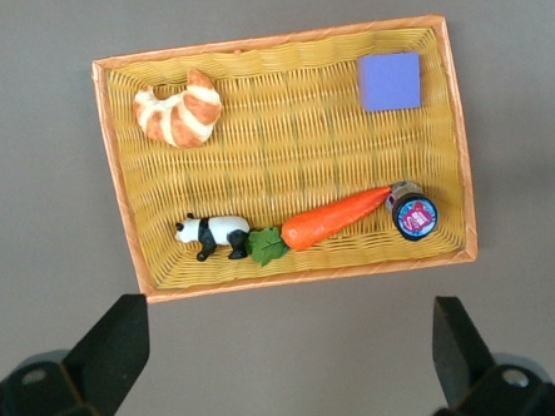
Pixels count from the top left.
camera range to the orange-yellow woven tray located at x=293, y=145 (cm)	60.1
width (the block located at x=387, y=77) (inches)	2.6
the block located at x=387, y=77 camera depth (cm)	53.1
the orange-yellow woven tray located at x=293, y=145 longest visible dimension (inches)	15.5
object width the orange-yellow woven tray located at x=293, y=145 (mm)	277
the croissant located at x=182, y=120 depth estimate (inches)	21.6
